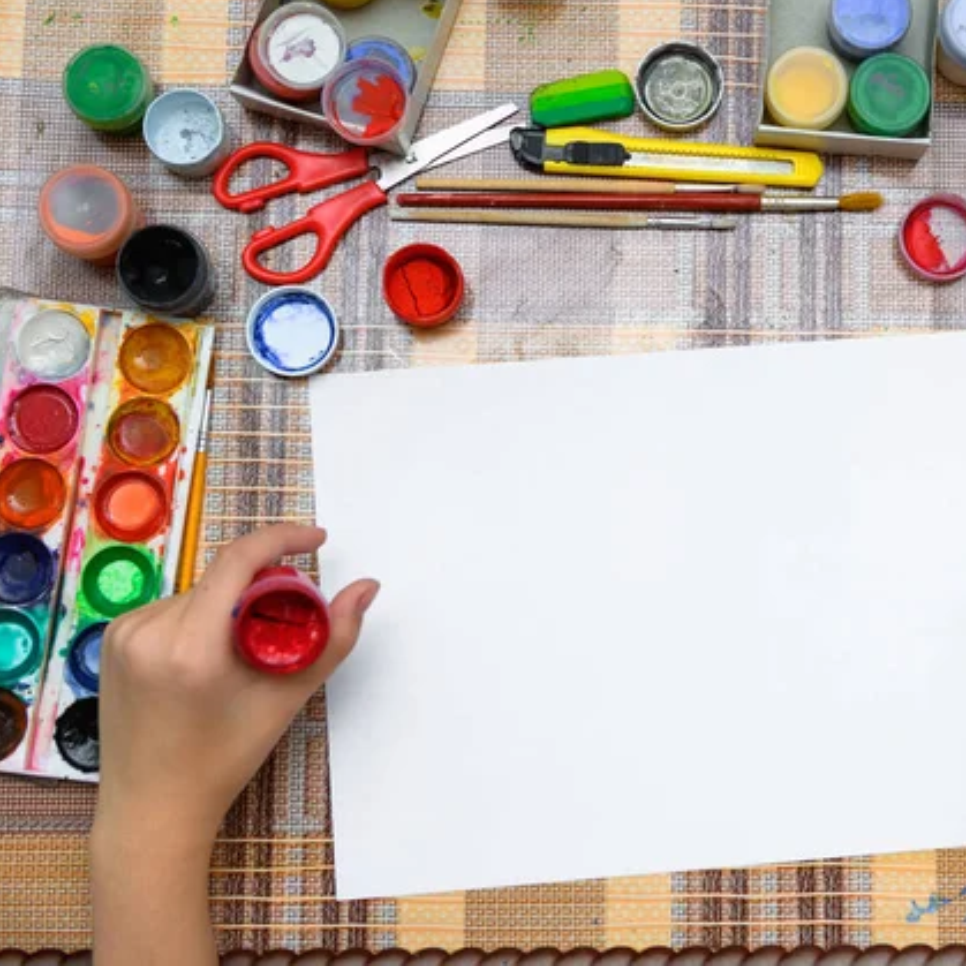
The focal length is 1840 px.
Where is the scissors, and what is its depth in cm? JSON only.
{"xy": [353, 197], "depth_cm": 76.2}
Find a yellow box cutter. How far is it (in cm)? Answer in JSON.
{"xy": [660, 157], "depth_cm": 76.3}
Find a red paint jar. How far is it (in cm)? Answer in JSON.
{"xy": [282, 621], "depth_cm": 71.1}
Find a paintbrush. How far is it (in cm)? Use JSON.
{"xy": [655, 201], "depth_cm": 76.3}
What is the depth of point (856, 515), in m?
0.757
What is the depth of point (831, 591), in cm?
75.3
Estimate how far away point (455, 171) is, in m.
0.767
